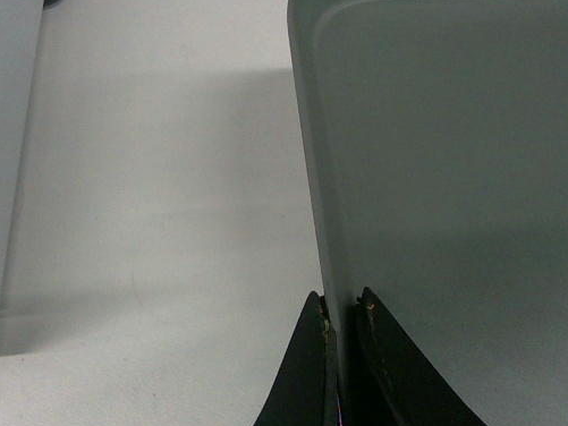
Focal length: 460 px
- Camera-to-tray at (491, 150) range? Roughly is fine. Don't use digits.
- thirteen centimetres
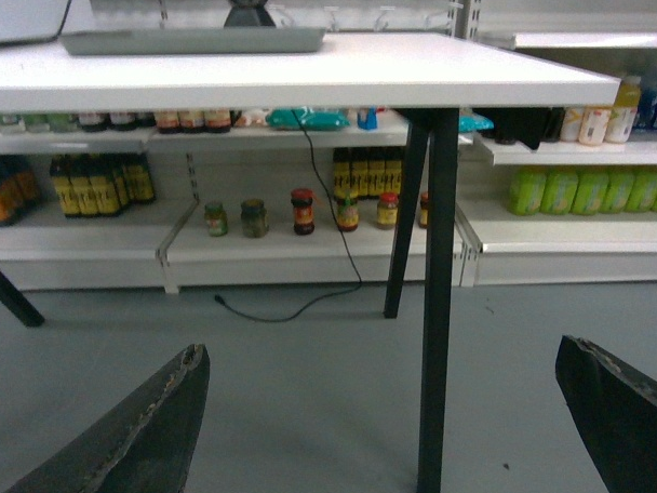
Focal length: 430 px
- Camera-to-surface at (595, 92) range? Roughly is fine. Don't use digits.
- forty-one centimetres
